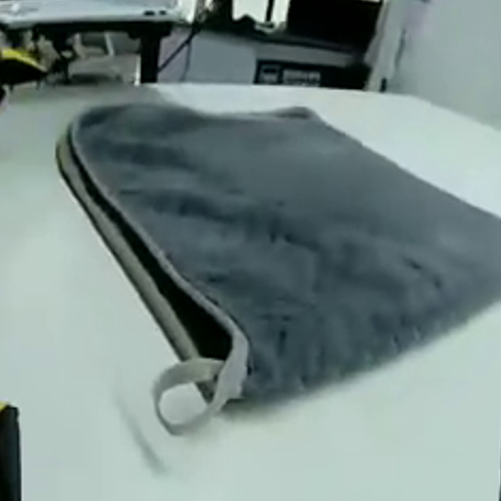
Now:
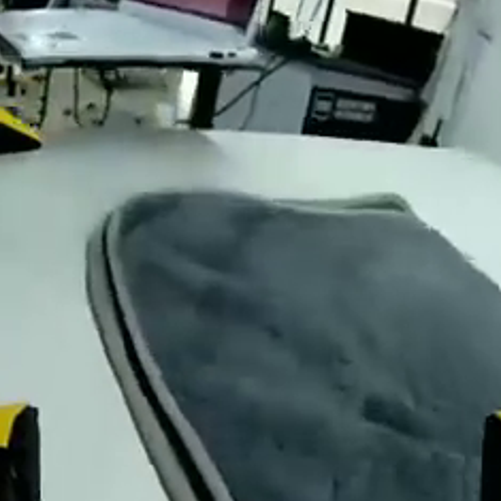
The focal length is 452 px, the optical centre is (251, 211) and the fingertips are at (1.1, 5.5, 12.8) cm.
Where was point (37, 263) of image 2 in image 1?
[21, 157]
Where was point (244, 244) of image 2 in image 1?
[181, 137]
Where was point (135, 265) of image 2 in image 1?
[93, 146]
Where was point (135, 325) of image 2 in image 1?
[99, 180]
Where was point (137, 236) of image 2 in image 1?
[93, 131]
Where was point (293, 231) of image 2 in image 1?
[221, 130]
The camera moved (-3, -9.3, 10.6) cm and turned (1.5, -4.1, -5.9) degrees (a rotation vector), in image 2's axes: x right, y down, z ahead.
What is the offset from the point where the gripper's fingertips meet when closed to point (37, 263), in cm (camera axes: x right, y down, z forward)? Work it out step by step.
Same point in image 1: (21, 157)
Lens distortion: too large to triangulate
Depth ≈ 27.9 cm
Right of the camera ≈ -14.5 cm
Down from the camera ≈ 3.5 cm
Offset = (right, down, depth) − fingertips = (-14.5, 3.5, 27.9) − (1.1, 5.5, 12.8) = (-15.6, -2.0, 15.1) cm
Between the fingers? no
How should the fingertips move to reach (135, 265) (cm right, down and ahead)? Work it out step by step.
Same point in image 1: (93, 146)
Lens distortion: small
Corrected for the turn = (93, 146) rotated by (-1.5, 4.1, 5.9) degrees = (136, 145)
Parallax in y = 145 − 265 = -120 px
Pixels from centre = 145 − 211 = -66 px
Depth = (focal length × move down − pixels from centre × move ahead) / parallax = (452 × (-9.3) − (-66) × 10.6) / (-120) = (-4203.6 − (-699.6)) / (-120) = -3504 / (-120) = 29.2 cm
Right of the camera ≈ -7.7 cm
Down from the camera ≈ 3.6 cm
Offset = (right, down, depth) − fingertips = (-7.7, 3.6, 29.2) − (1.1, 5.5, 12.8) = (-8.8, -1.9, 16.4) cm
Between the fingers? no
